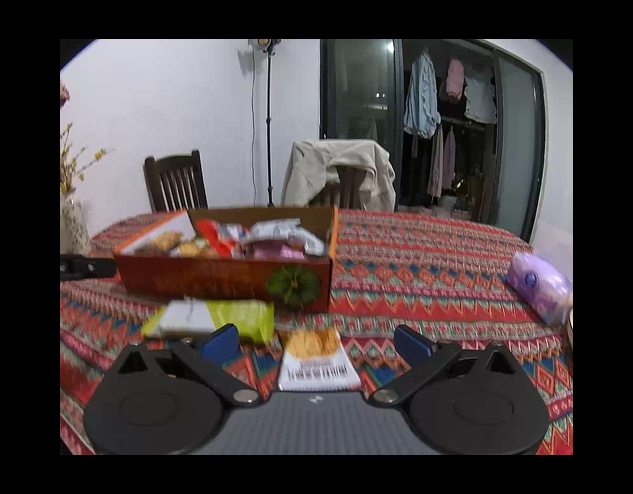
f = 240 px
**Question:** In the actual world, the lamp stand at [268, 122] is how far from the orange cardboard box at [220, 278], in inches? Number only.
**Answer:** 68.5

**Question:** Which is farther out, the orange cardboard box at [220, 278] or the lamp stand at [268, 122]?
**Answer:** lamp stand

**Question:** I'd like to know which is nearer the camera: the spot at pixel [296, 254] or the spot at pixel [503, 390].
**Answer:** spot at pixel [503, 390]

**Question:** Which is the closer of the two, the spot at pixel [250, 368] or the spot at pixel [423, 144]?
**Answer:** spot at pixel [250, 368]

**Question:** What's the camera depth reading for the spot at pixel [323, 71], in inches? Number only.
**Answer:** 56.7

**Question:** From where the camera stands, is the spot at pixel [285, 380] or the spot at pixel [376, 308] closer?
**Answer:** spot at pixel [285, 380]

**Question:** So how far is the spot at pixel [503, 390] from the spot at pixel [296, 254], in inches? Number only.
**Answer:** 10.1

